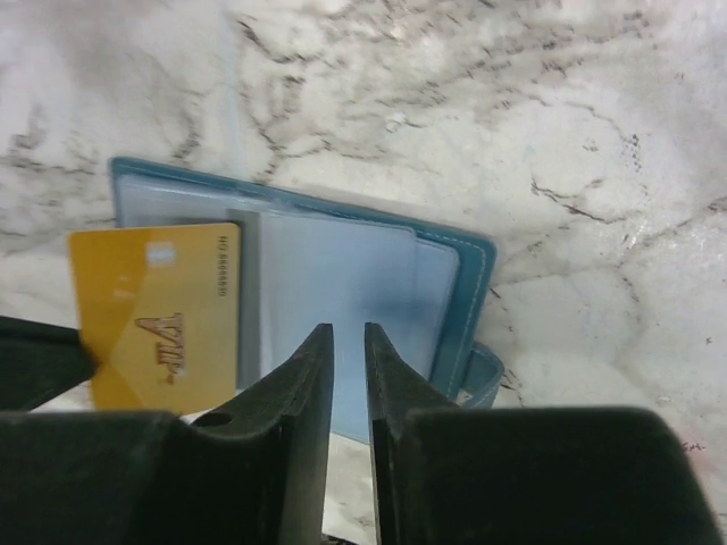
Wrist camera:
Say whether the surface at (169, 139) sits closer to the lens than the surface at (487, 69) does. Write 1 for yes and 0 for no.
0
What is the depth value of the surface at (80, 341)? Report lengths in cm.
15.2
In the actual world, the surface at (103, 376) is how far from the surface at (66, 164)? Report lengths in cm.
10.2
Estimate how far from the lens the surface at (103, 376) is. Report lengths in cm.
15.9
Looking at this photo, what's the depth of the surface at (526, 60)? Report lengths in cm.
12.9
How far is the surface at (66, 164) from me, looking through this camera? Report lengths in cm.
19.7
camera to the surface at (557, 84) distance pls
Report lengths in cm.
12.9
